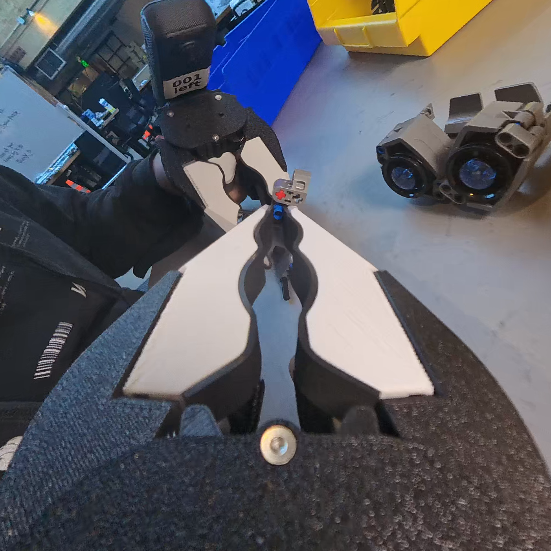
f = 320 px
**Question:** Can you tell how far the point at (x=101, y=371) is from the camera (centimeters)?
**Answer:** Around 7.0 cm.

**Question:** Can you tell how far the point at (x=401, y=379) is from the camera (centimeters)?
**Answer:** Around 6.8 cm.

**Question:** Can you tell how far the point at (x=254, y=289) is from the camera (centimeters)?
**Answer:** Around 10.4 cm.

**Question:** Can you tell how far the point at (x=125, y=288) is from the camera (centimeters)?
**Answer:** Around 38.5 cm.

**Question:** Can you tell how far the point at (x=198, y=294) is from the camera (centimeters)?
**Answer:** Around 8.8 cm.

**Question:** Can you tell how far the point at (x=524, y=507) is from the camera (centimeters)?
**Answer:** Around 5.2 cm.

